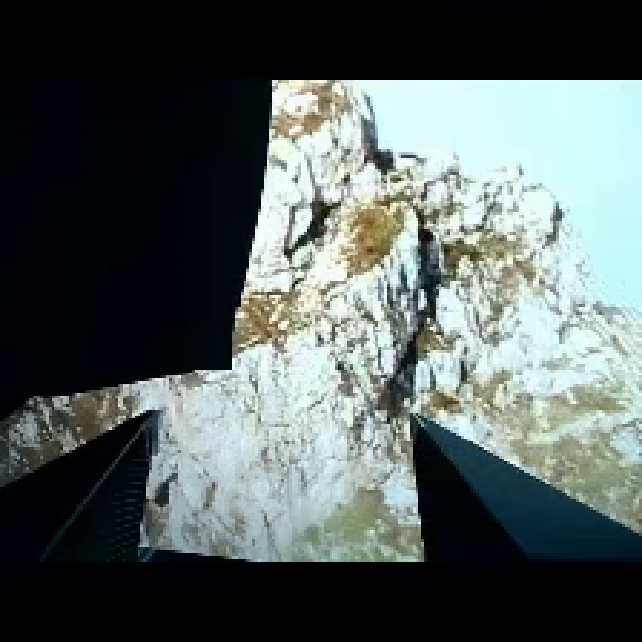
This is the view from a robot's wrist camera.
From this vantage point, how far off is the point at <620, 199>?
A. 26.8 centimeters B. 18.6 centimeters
A.
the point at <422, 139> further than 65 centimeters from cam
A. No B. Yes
A.
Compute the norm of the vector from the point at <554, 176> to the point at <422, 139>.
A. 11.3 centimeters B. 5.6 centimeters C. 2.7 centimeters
B.
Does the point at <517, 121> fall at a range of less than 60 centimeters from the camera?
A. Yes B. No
A.
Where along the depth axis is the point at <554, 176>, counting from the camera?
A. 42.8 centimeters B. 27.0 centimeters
B.
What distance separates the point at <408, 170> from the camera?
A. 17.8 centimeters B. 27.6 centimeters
B.
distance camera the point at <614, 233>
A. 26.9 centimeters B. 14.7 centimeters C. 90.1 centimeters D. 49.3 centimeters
A.
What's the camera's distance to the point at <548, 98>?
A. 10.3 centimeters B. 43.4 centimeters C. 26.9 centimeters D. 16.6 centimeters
C.
